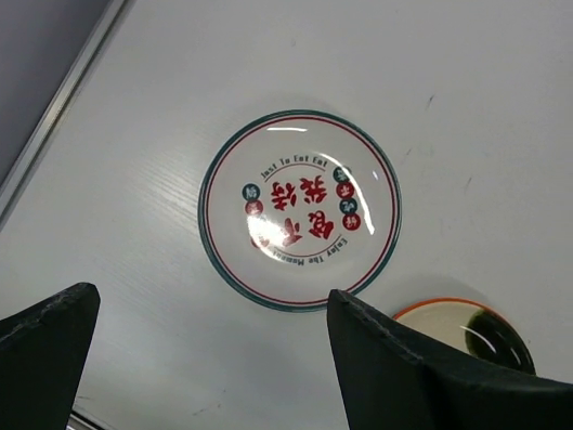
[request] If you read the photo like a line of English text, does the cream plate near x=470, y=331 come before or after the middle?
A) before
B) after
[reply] B) after
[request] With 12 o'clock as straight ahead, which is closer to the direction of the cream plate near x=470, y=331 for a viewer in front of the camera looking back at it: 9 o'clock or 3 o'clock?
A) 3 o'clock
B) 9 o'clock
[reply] B) 9 o'clock
